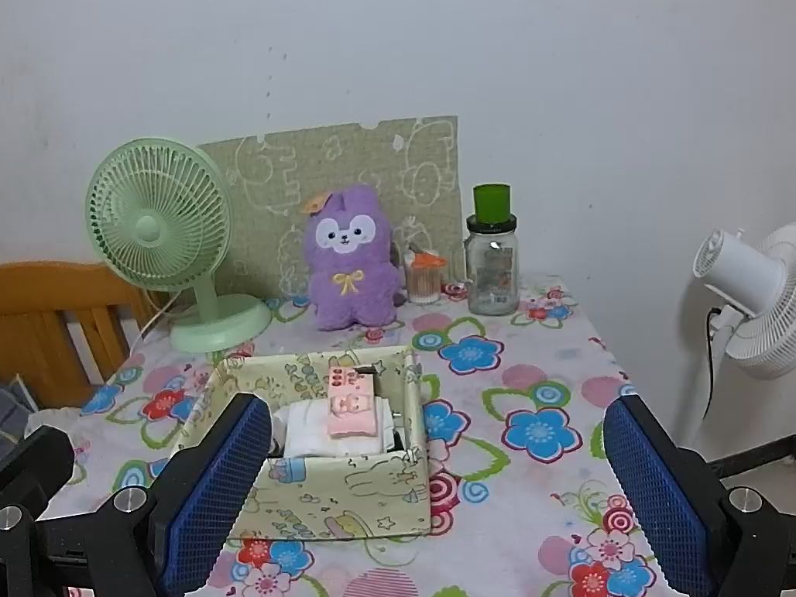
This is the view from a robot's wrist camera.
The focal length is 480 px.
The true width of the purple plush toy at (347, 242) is 12.4 cm.
